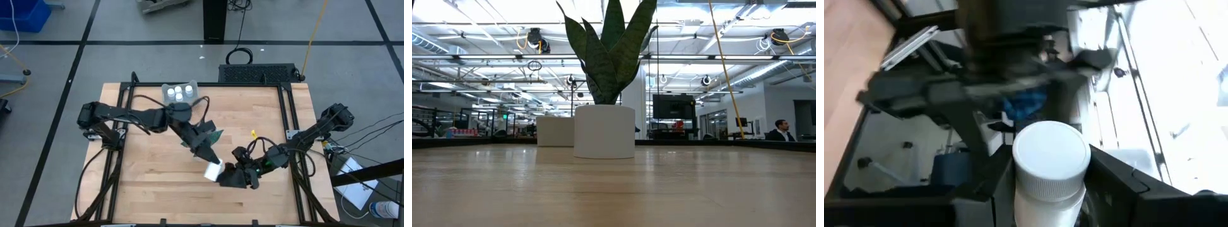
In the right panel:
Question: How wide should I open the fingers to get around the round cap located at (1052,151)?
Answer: 0.032 m

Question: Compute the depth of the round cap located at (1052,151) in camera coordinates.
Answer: 0.093 m

